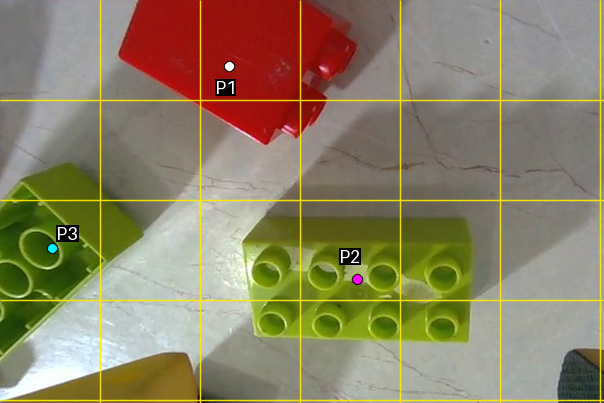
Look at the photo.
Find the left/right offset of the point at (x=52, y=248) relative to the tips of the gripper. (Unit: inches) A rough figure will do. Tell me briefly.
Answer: Around 4 inches to the left.
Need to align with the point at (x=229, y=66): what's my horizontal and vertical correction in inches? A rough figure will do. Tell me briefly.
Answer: 1 inch to the left and 2 inches up to line up with the point at (x=229, y=66).
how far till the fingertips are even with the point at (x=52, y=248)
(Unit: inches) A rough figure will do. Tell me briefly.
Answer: 2 inches from the fingertips.
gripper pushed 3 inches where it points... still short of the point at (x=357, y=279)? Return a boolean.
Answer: False
